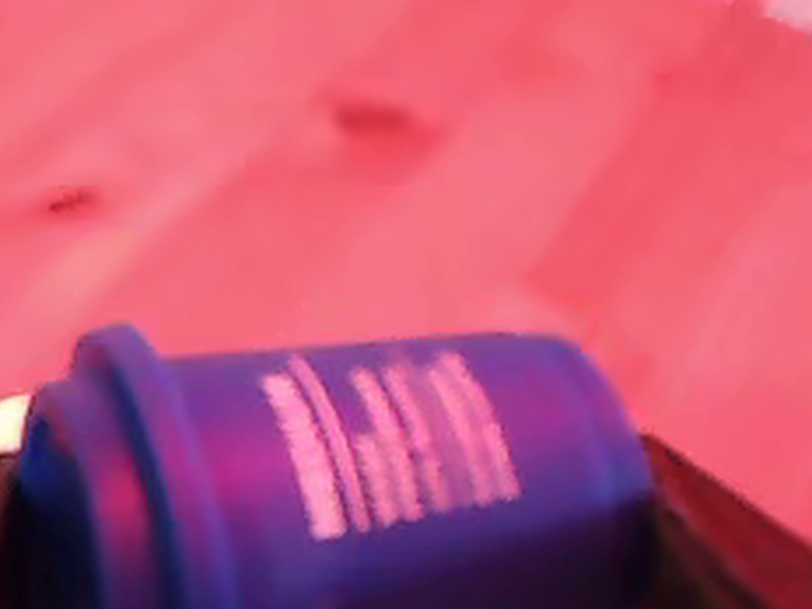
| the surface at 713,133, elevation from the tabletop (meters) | 0.00 |
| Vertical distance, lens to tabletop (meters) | 0.31 |
